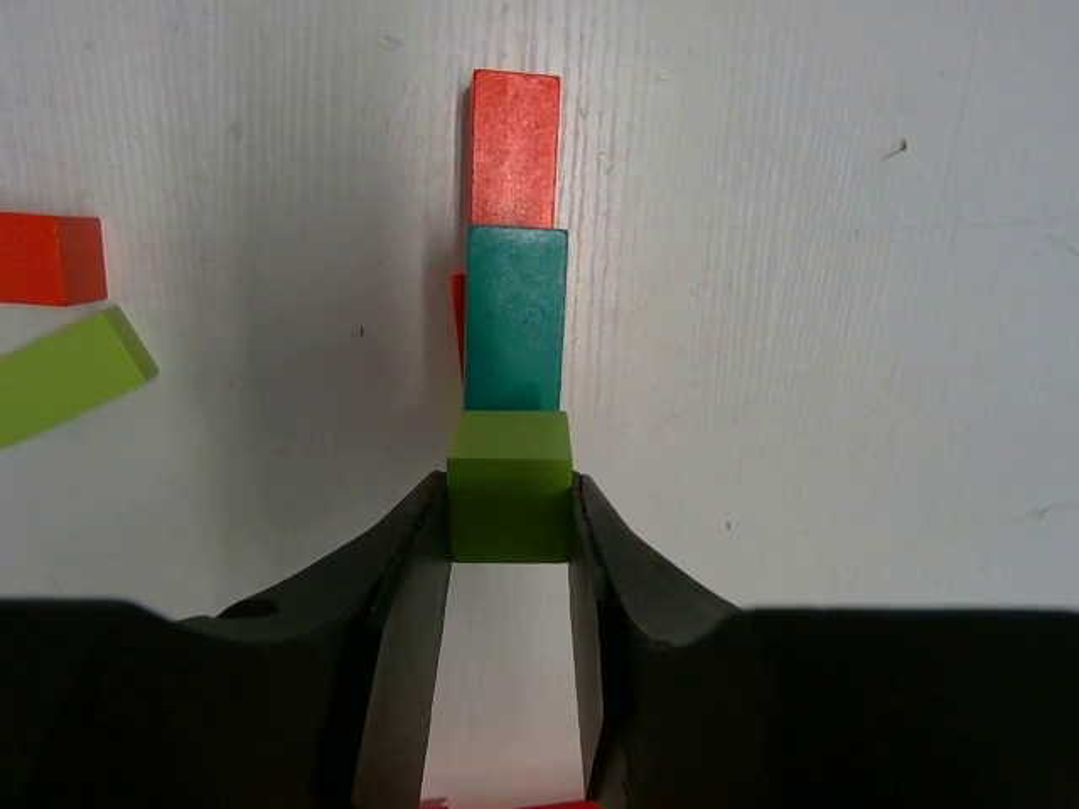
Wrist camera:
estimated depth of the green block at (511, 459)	0.13 m
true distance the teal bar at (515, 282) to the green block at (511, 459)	0.05 m
